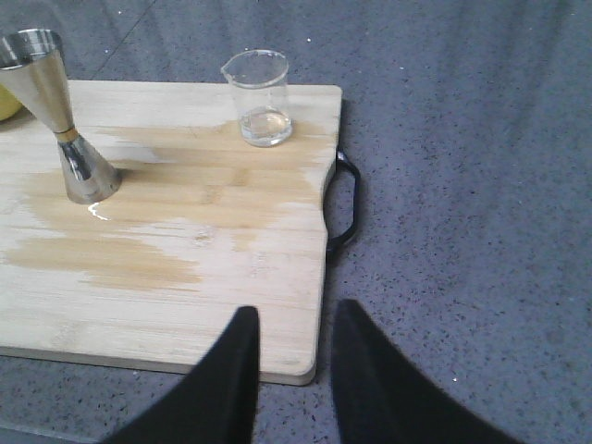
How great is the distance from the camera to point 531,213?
0.330 metres

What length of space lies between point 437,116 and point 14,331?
1.195 feet

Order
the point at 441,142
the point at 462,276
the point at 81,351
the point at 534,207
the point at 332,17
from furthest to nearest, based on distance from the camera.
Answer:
the point at 332,17
the point at 441,142
the point at 534,207
the point at 462,276
the point at 81,351

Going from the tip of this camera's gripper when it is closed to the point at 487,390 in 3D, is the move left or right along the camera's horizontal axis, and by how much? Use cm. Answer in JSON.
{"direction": "right", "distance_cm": 10.0}

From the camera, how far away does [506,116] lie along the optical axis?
408 mm

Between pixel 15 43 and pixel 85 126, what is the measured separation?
13.0 centimetres

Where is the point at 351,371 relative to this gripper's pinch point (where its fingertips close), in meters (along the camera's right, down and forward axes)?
(0.010, 0.000, -0.026)

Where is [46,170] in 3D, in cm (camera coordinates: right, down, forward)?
(-20.2, -3.3, 36.6)

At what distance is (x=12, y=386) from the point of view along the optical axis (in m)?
0.263

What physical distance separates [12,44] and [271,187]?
186 mm

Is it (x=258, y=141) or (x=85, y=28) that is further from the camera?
(x=85, y=28)

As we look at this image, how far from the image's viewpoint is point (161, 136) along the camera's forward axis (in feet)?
1.281

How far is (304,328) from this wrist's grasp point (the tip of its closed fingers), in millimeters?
147

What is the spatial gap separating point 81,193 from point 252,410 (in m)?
0.290

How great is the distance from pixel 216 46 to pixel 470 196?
1.108ft

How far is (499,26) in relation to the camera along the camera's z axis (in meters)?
0.516

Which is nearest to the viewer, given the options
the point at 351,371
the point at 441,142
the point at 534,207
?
the point at 351,371

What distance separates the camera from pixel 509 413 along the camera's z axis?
0.236 m

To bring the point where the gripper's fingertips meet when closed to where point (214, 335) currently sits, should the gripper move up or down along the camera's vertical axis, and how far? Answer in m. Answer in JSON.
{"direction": "down", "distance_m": 0.039}

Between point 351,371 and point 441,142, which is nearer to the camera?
point 351,371

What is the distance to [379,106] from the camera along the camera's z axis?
1.406 ft

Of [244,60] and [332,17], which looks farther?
[332,17]

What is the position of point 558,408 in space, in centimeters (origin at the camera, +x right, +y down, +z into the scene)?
(13.4, 10.2, 23.7)

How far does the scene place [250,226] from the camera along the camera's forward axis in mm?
317

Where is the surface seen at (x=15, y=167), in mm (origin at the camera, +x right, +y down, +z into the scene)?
(-227, -36, 365)

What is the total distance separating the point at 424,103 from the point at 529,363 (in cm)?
25.5

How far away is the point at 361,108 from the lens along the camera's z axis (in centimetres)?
42.8
